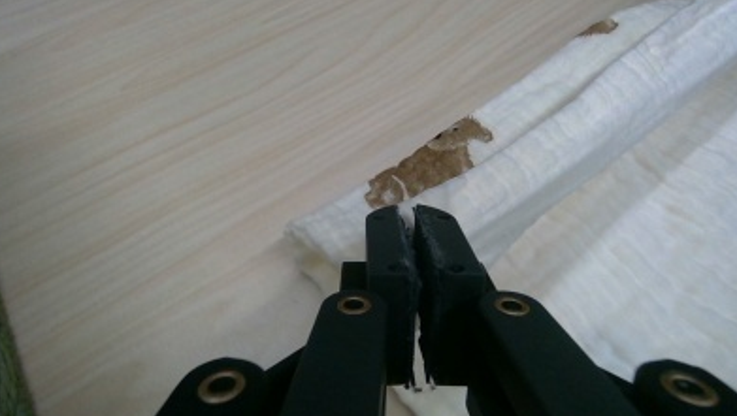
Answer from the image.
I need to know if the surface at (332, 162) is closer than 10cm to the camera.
no

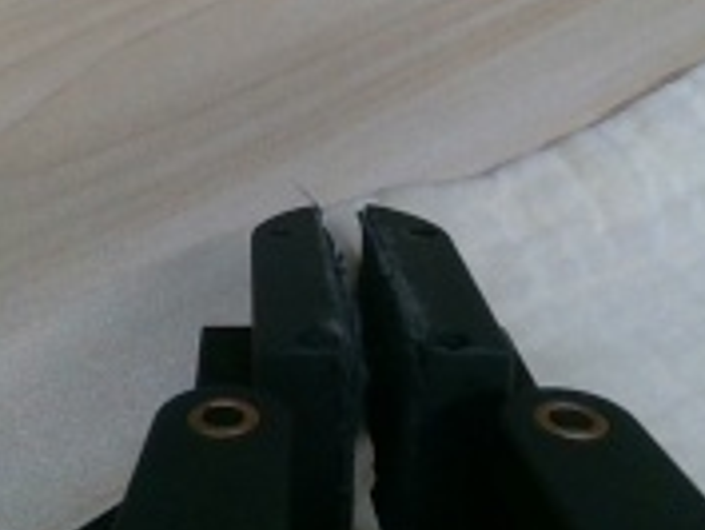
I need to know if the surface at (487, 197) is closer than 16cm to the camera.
yes

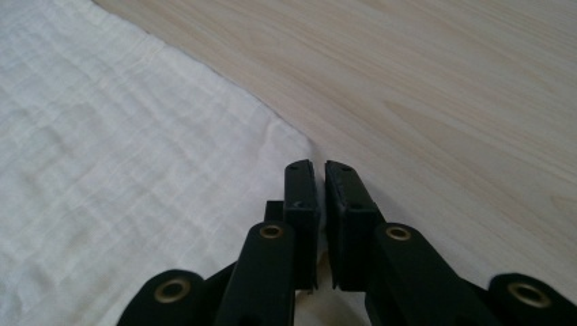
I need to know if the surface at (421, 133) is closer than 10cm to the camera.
no

